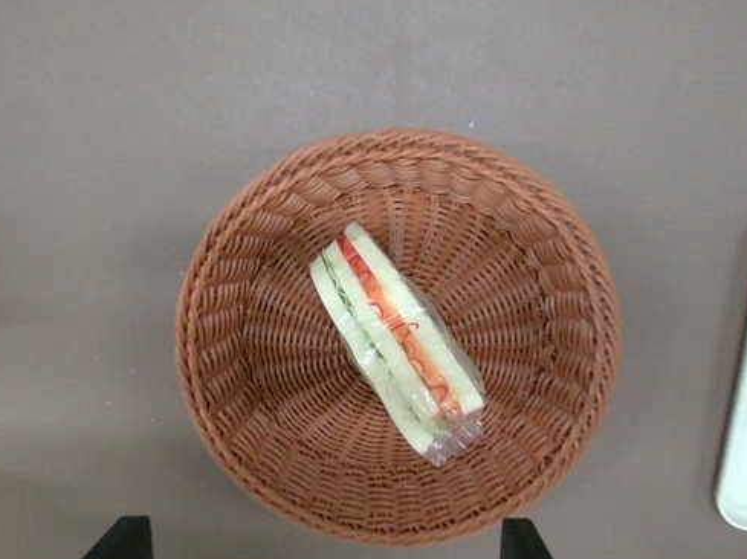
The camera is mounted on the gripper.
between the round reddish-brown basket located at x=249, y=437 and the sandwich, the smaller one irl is the sandwich.
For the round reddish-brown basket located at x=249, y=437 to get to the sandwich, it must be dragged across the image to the right.
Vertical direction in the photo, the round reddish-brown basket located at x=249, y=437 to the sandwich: up.
